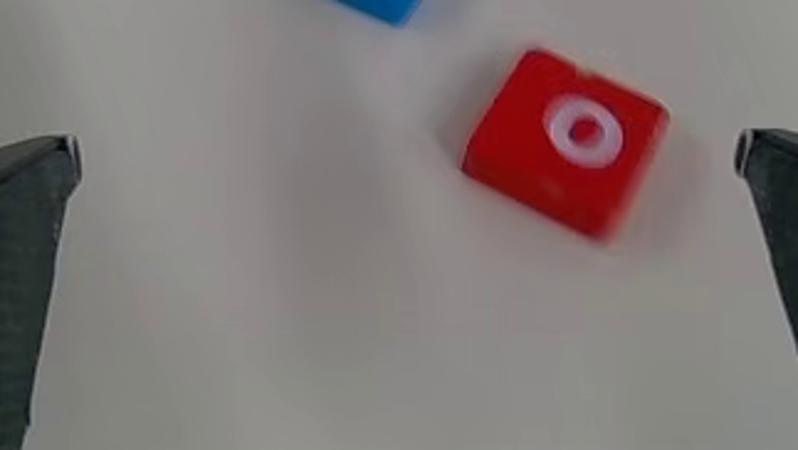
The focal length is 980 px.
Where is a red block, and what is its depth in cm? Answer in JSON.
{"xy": [567, 139], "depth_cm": 20.0}
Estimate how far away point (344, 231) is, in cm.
19.6
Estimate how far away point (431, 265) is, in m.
0.192
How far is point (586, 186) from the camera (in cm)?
19.4
